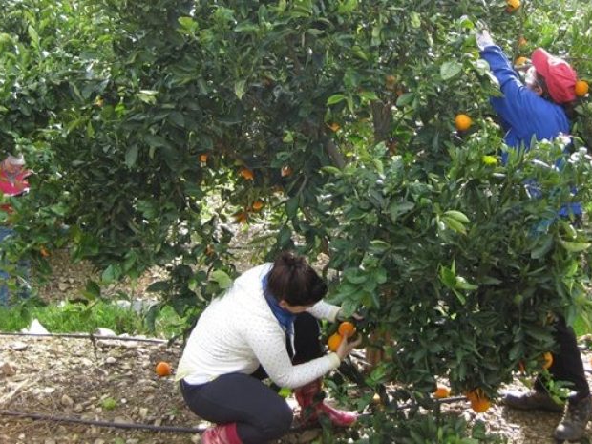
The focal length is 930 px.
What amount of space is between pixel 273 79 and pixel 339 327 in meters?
0.84

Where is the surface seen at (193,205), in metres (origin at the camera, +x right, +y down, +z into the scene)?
(-0.35, -0.06, 3.25)

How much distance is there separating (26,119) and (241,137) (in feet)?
2.45

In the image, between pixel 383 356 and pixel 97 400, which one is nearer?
pixel 383 356

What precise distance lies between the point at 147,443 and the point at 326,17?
171cm

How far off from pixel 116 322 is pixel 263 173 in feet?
6.99

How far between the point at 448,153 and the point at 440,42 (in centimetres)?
38

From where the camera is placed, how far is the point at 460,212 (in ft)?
8.27

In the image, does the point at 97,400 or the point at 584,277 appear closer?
the point at 584,277

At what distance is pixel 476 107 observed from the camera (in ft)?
9.66

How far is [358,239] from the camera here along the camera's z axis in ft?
8.65

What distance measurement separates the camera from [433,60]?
2.93 m

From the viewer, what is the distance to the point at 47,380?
4026 mm

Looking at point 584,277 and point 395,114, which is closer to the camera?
point 584,277

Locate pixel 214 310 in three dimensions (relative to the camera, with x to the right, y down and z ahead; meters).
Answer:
(-0.27, 0.29, 3.10)

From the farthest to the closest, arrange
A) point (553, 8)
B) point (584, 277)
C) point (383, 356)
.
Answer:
point (553, 8)
point (383, 356)
point (584, 277)

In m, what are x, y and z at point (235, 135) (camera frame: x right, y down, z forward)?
(-0.21, -0.31, 3.30)

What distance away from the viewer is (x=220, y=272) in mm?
3051

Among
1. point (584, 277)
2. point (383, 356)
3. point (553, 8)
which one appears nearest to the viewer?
point (584, 277)

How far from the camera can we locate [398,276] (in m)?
2.65

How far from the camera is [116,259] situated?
10.4 ft

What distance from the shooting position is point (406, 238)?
2593 millimetres

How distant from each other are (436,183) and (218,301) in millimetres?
917
